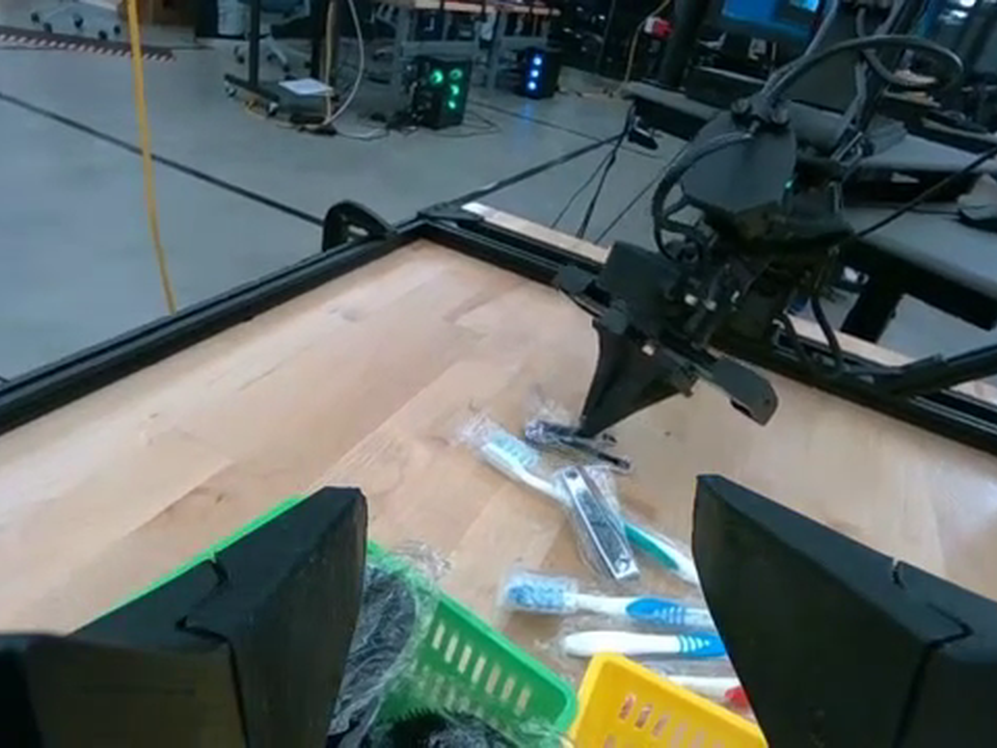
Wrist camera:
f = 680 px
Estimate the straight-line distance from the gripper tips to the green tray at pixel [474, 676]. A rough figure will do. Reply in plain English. The green tray at pixel [474, 676] lies roughly 18 cm from the fingertips.
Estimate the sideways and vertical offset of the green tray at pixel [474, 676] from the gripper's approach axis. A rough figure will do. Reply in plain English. To line the gripper up with the green tray at pixel [474, 676] in its own frame, it should move 1 cm left and 15 cm down.
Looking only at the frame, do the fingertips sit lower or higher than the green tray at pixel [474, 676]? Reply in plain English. In the frame, the fingertips appear higher than the green tray at pixel [474, 676].
